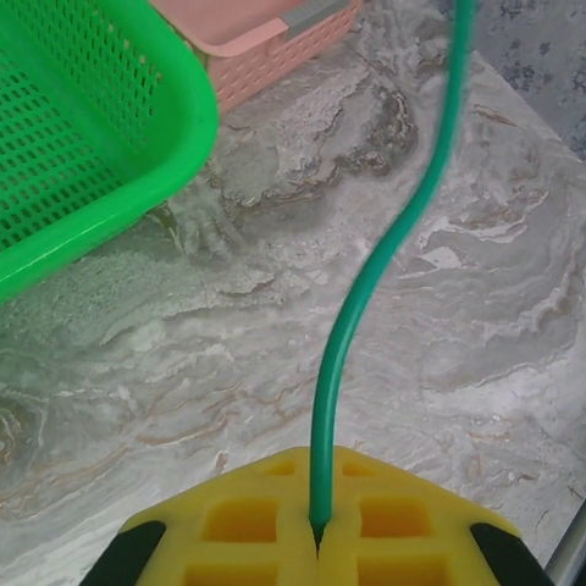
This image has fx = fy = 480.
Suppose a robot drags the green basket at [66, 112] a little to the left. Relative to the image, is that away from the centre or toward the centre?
Away from the centre
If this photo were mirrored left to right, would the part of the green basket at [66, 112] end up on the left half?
No
